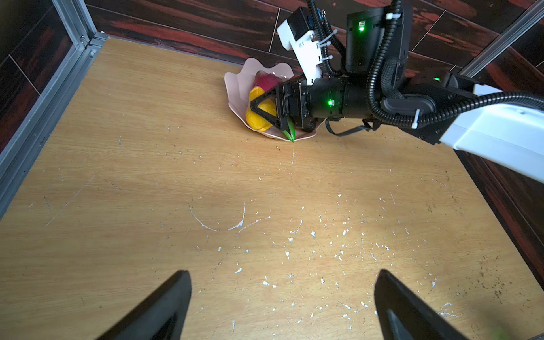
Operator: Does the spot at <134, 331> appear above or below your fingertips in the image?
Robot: Below.
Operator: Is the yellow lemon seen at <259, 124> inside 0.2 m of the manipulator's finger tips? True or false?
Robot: False.
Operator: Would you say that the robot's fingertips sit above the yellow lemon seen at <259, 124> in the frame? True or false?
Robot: False.
